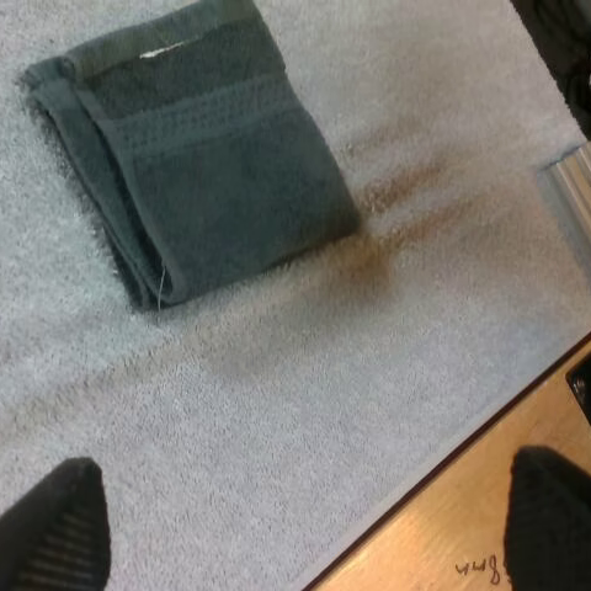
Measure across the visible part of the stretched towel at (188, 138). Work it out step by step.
Physical size ≈ 14.7 cm
Edges: (134, 27), (254, 273)
Apparent size = √((254 - 134)² + (273 - 27)²) = 274 px
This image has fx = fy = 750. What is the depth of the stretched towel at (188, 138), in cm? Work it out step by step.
Distance from the camera = focal length · physical size / apparent size = 750 · 14.7 / 274 = 40.2 cm
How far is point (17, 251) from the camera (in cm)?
35.0
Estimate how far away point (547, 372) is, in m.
0.529
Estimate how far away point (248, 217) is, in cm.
40.7
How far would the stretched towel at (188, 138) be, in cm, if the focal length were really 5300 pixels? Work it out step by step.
Distance from the camera = focal length · physical size / apparent size = 5300 · 14.7 / 274 = 284.3 cm
